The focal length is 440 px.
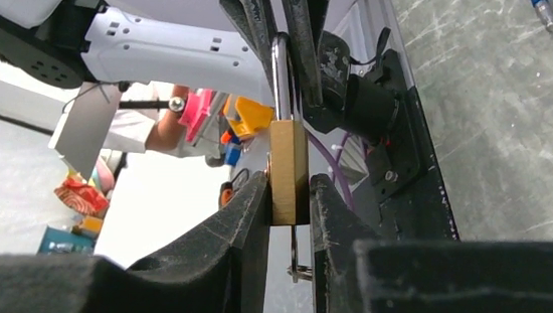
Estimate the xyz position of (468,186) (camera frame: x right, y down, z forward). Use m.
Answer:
(0.163, 0.026, 0.362)

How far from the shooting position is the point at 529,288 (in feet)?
0.103

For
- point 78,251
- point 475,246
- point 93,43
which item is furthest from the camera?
point 78,251

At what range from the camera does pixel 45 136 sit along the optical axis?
323.5cm

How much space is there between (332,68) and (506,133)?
6.58 inches

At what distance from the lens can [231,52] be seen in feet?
1.387

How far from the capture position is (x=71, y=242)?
265.7 centimetres

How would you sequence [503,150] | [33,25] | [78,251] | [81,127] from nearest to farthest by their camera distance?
1. [503,150]
2. [33,25]
3. [81,127]
4. [78,251]

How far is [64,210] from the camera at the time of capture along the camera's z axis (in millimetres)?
2932

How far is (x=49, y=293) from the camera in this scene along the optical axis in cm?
3.4

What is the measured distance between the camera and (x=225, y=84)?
0.438 m

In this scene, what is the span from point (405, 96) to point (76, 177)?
2880 millimetres

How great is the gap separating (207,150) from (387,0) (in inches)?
43.50

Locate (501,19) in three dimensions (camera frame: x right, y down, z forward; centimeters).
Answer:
(21.1, -12.8, 38.4)

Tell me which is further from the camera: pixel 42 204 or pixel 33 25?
pixel 42 204

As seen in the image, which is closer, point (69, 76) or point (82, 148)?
point (69, 76)

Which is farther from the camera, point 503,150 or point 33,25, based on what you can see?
point 33,25

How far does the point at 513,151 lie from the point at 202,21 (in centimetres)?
57.4

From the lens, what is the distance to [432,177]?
1.321 feet

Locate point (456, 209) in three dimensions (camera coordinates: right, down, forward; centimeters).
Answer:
(15.4, 4.5, 36.5)

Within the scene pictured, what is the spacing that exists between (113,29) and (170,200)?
2205 millimetres

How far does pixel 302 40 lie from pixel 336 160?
433 millimetres

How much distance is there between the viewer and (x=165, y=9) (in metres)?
0.739
